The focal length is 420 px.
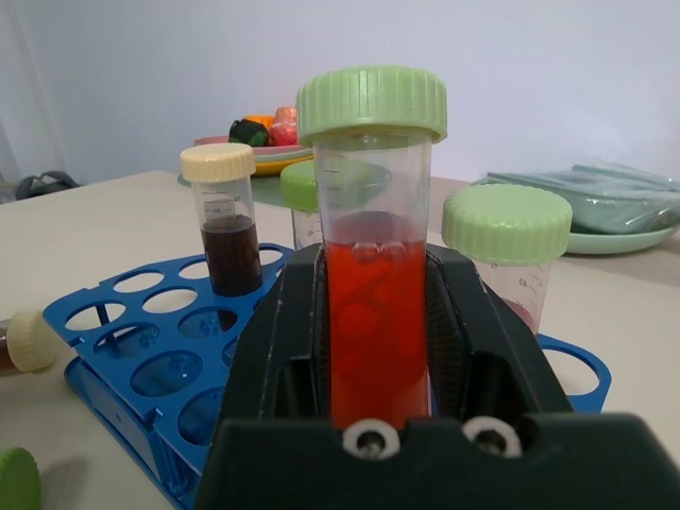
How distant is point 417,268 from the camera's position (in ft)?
0.312

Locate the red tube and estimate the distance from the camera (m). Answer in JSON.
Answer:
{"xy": [376, 318], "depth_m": 0.091}

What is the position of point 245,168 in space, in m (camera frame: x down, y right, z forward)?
(-0.040, -0.042, 0.194)

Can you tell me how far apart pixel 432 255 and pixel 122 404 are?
129 millimetres

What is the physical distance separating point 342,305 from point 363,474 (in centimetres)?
4.4

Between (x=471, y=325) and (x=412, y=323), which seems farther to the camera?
(x=412, y=323)

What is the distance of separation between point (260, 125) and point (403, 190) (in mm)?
599

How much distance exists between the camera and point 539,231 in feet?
0.307

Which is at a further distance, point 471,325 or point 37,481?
point 37,481

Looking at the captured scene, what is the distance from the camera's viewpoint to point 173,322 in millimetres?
194

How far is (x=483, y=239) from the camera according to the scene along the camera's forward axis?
0.095 m

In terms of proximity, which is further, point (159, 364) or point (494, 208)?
point (159, 364)

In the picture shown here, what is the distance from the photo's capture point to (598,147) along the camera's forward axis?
462mm

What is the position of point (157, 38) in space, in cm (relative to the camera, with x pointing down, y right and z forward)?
(-43.8, -36.4, 84.2)

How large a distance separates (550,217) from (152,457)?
15.0 cm

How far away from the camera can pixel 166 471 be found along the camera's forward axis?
0.493 ft

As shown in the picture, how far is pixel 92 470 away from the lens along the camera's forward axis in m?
0.175

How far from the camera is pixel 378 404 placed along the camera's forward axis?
0.316 feet
